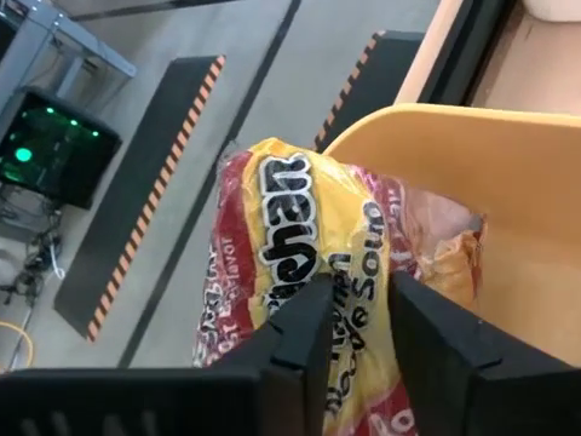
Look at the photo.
If you measured from the camera, would the orange-yellow packet @ x=295, y=247 or the spot at pixel x=121, y=267 be closer? Return JSON.
=> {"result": "orange-yellow packet @ x=295, y=247"}
How much distance separates the camera from the spot at pixel x=426, y=127 (cm)? A rough figure will do. Return JSON.
=> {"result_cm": 12}
How far is the orange-yellow packet @ x=295, y=247 from the spot at pixel x=121, y=267 (cm)? A rough figure will do. Return JSON.
=> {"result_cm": 197}
What's the distance from my viewpoint to the spot at pixel x=270, y=156 (cm)? A rough figure will do. Return JSON.
=> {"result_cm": 11}
Guess how far the spot at pixel x=305, y=282 is from the lens. Use cm. A rough figure will do. Return JSON.
=> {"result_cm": 10}
